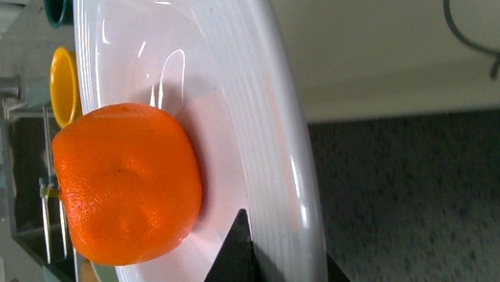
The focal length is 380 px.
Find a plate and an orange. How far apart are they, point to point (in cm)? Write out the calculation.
Plate: pixel (177, 35), depth ≈ 15.7 cm
Orange: pixel (124, 160), depth ≈ 14.7 cm
Gap across the image ≈ 5.4 cm
Depth gap = 15.7 - 14.7 = 1.0 cm
Total distance = √(gap across the image² + depth gap²) = √(5.4² + 1.0²) = 5.5 cm
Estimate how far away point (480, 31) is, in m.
0.14
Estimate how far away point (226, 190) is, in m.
0.15
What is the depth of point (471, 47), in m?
0.15
